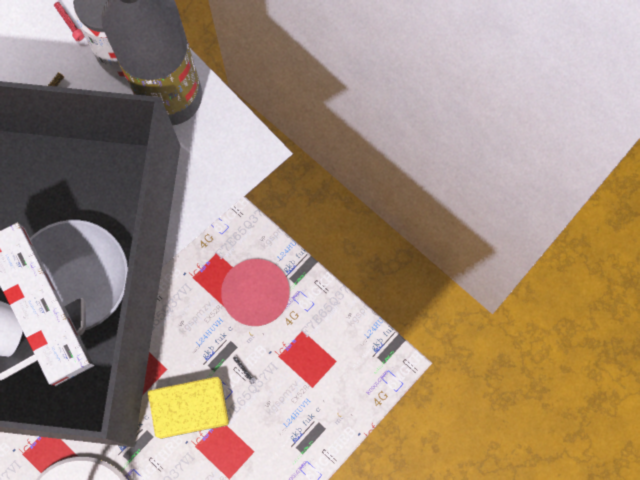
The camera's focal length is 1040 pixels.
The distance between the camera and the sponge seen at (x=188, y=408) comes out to 1.28m.
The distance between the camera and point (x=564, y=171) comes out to 1.40m.
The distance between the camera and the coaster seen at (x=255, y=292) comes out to 1.34m.
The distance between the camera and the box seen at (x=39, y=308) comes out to 1.20m.
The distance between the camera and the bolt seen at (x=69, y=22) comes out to 1.43m.
